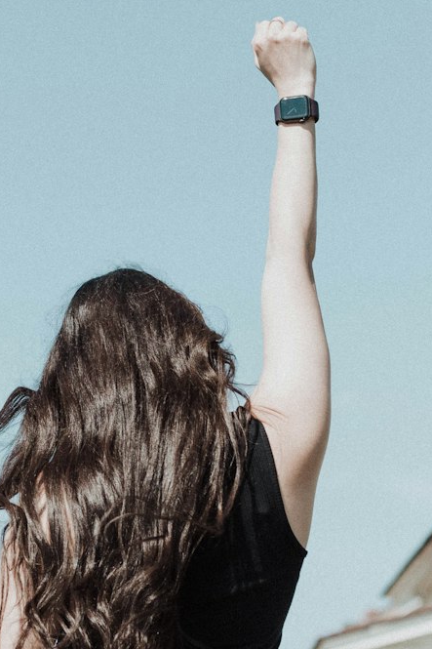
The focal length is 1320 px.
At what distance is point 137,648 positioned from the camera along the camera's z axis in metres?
1.85

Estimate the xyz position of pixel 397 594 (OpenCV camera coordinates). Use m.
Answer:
(2.52, 3.75, 18.30)

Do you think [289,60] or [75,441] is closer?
[75,441]

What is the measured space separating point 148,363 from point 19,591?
15.7 inches

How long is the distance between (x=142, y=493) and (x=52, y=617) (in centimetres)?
22

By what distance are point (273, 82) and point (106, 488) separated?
0.84m

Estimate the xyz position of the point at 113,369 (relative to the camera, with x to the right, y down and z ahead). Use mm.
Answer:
(-156, 69, 2021)

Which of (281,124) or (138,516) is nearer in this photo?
(138,516)

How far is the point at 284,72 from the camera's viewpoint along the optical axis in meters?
2.37

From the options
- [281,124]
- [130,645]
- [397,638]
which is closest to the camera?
[130,645]

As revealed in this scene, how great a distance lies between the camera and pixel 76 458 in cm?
196

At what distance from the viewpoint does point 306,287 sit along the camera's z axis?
2112 mm

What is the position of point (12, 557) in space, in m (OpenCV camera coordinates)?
(-0.30, 0.35, 1.94)

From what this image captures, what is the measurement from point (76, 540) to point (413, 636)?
11.4 m

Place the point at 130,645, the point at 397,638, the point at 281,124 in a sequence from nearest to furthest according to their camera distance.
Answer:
the point at 130,645 < the point at 281,124 < the point at 397,638

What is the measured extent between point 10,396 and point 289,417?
454 mm

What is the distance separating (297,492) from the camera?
1.99m

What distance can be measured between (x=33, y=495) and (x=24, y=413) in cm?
16

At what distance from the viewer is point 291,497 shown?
6.50 ft

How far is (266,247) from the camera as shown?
218 centimetres

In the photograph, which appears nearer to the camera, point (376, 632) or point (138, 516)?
point (138, 516)

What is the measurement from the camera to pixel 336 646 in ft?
43.2

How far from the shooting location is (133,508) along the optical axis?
189 centimetres
